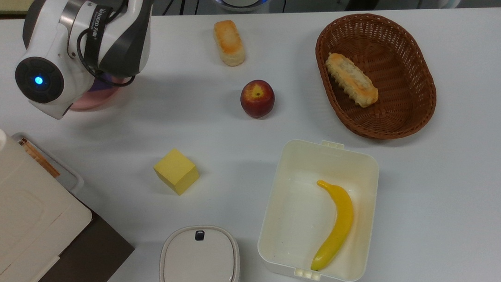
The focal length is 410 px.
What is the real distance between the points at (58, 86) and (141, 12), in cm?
17.3
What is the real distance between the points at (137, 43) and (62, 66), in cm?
11.7
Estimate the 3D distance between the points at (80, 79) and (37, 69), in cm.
7.6
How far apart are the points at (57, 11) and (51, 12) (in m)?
0.008
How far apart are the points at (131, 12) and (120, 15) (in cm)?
2.0
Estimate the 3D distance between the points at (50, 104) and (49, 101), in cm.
1.1
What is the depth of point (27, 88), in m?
0.618
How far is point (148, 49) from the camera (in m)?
0.693
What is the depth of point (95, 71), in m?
0.825
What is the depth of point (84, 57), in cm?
66.2
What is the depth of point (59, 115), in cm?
77.6
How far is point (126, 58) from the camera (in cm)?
65.7
